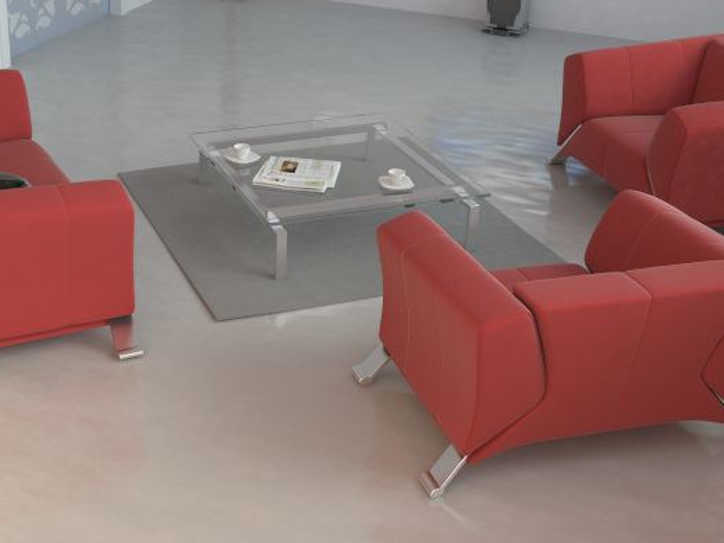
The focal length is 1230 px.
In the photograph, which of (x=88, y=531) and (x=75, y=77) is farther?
(x=75, y=77)

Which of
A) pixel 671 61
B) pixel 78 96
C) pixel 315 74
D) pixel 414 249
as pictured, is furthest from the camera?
pixel 315 74

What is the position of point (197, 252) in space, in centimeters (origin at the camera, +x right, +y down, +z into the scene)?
(-76, -9, 567)

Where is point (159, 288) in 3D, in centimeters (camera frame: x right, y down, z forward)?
(-89, 8, 535)

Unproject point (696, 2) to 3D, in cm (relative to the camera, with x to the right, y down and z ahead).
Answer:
(235, -191, 894)

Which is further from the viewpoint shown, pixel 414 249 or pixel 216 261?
pixel 216 261

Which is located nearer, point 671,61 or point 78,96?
point 671,61

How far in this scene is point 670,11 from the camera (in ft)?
29.6

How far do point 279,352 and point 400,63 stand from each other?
3984 mm

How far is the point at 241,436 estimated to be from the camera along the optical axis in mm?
4389

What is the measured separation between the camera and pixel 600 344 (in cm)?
399

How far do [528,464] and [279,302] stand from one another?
1.41 metres

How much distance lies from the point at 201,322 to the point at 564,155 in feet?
8.26

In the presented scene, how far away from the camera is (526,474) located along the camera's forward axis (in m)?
4.30

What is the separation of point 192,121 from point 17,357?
110 inches

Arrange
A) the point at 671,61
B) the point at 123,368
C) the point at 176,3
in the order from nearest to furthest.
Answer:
1. the point at 123,368
2. the point at 671,61
3. the point at 176,3

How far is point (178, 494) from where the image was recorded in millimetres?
4069

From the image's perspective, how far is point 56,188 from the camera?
14.9 feet

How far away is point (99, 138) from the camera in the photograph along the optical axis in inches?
273

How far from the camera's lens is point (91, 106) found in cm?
741

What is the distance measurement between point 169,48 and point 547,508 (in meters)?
5.38

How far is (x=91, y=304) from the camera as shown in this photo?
4749 mm

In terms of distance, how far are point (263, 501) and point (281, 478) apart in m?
0.14
